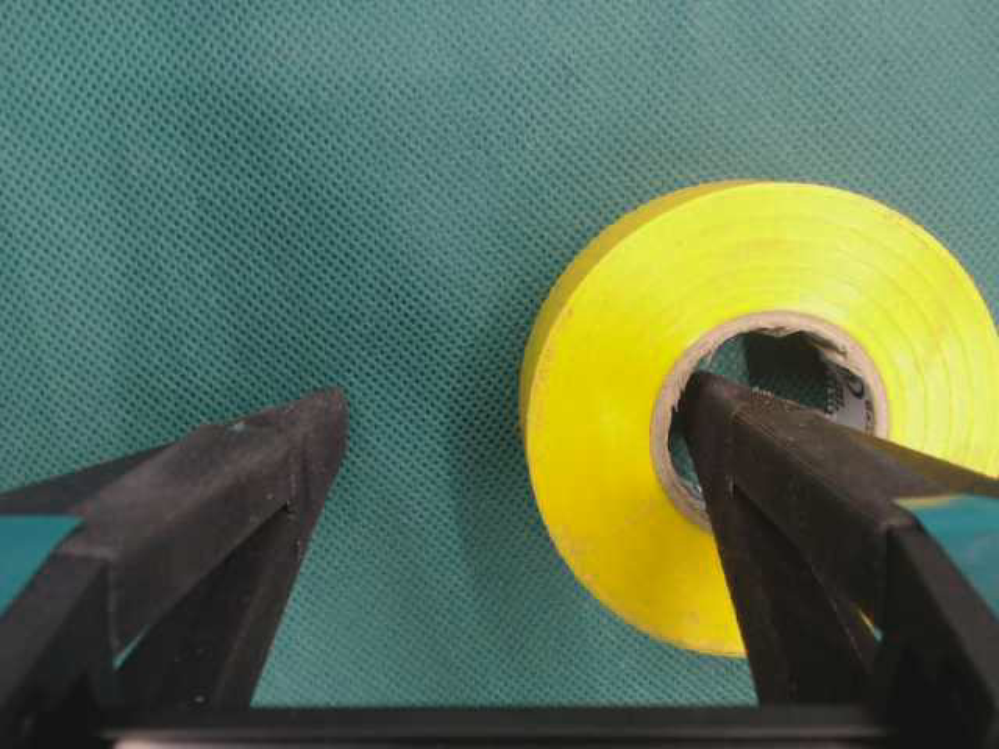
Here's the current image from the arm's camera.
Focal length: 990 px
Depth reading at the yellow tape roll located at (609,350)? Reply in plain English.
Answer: The yellow tape roll located at (609,350) has a depth from the camera of 138 mm.
